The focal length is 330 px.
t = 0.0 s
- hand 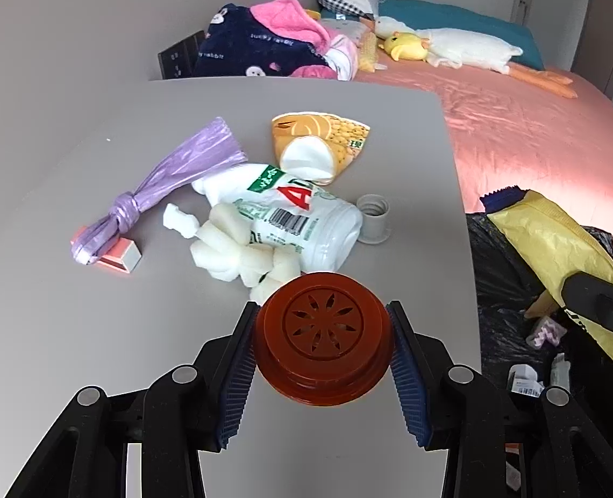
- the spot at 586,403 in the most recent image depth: 0.340 m
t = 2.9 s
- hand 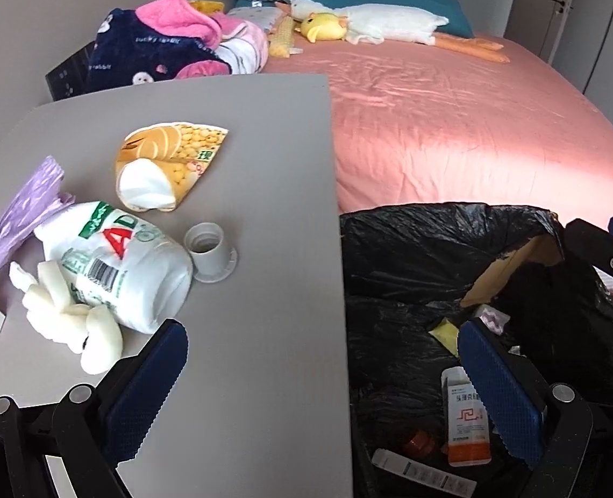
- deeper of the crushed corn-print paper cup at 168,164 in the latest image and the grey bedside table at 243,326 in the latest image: the crushed corn-print paper cup
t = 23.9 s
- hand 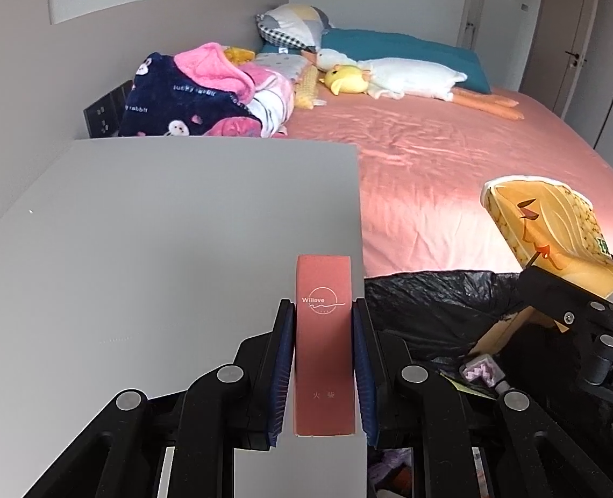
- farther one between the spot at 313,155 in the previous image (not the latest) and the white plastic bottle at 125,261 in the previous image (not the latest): the spot at 313,155 in the previous image (not the latest)
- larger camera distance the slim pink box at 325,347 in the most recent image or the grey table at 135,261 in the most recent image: the grey table
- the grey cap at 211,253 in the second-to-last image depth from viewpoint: 0.181 m
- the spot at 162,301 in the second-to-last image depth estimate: 0.164 m
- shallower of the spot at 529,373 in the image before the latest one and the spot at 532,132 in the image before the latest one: the spot at 529,373 in the image before the latest one
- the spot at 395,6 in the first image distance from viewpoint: 1.461 m
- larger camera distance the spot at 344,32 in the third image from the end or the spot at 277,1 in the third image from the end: the spot at 344,32 in the third image from the end
